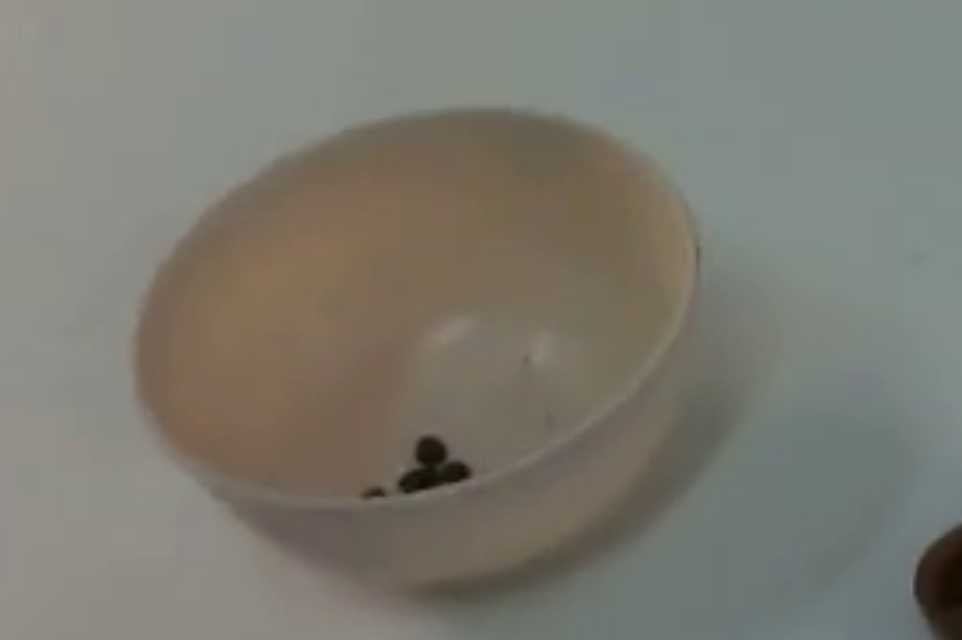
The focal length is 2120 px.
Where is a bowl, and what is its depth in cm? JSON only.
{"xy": [467, 281], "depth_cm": 61.5}
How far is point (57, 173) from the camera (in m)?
0.705
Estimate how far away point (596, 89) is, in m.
0.704
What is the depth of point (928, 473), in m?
0.568
